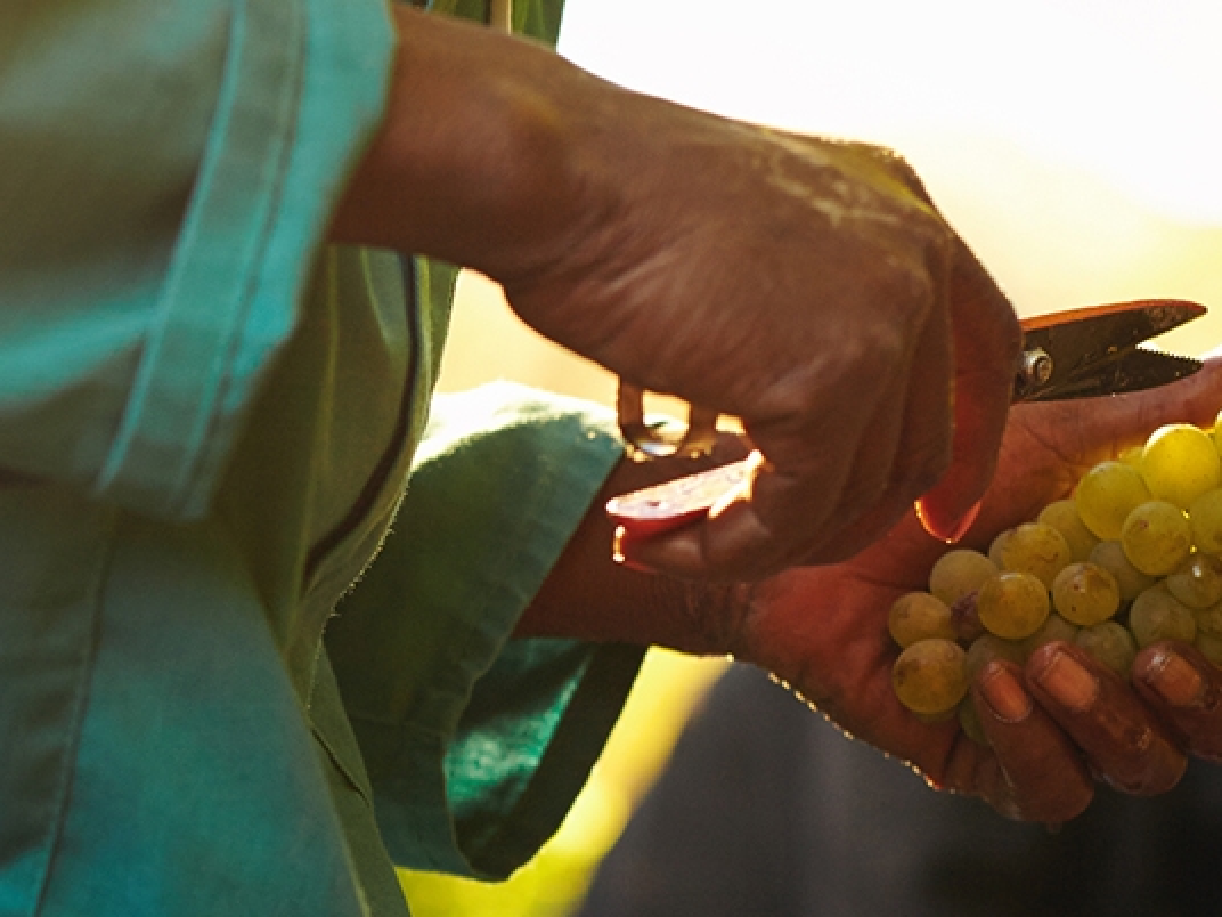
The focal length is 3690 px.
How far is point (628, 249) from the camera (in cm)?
77.6
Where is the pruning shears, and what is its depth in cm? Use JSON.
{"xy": [1036, 377], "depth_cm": 91.0}
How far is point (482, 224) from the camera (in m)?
0.776
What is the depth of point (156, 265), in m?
0.757
